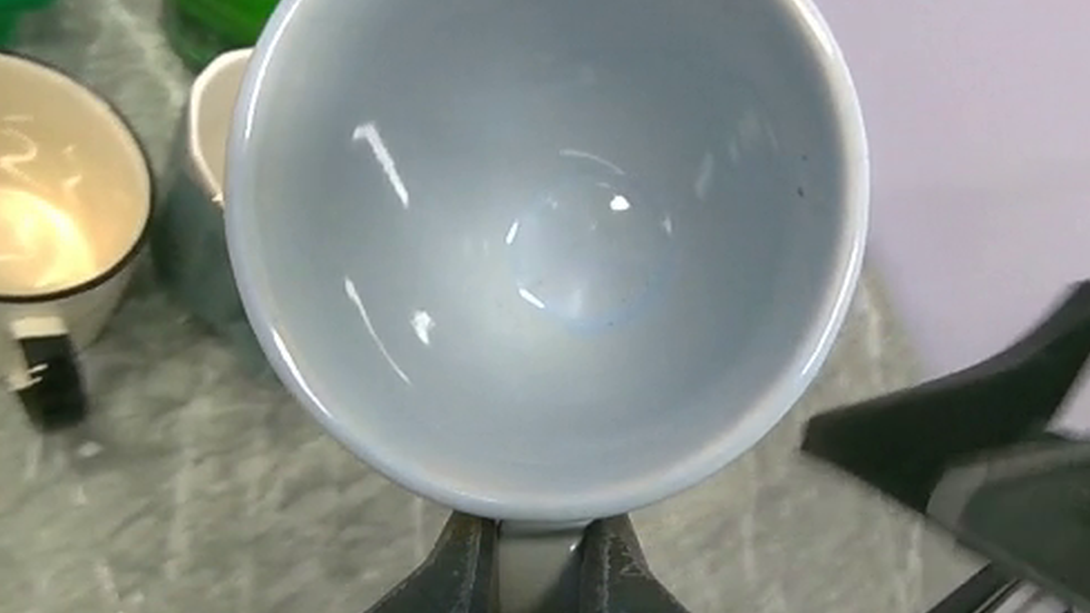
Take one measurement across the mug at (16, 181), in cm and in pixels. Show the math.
True size ≈ 11.7 cm
Edges: (16, 56), (16, 393)
Apparent size = 393 - 56 = 337 px
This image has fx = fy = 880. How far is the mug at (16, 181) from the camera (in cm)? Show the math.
Depth = focal length × true size / apparent size = 880 × 11.7 / 337 = 30.6 cm
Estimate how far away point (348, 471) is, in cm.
39.9
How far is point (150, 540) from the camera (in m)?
0.343
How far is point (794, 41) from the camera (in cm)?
11.1
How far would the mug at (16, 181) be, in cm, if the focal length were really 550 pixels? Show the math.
Depth = focal length × true size / apparent size = 550 × 11.7 / 337 = 19.1 cm
